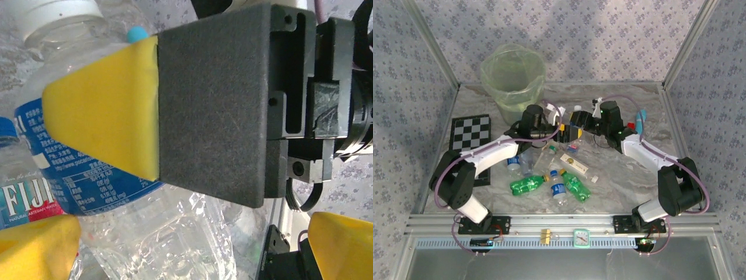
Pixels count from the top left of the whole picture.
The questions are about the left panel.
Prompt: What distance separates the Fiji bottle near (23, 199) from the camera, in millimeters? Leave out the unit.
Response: 181

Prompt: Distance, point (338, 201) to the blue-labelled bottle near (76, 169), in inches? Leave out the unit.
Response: 28.7

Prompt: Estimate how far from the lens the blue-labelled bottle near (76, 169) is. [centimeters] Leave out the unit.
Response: 8.3

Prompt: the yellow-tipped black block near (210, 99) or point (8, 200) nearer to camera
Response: yellow-tipped black block near (210, 99)

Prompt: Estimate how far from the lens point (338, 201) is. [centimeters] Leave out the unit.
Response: 62.9

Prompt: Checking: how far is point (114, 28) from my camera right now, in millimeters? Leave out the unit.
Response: 457

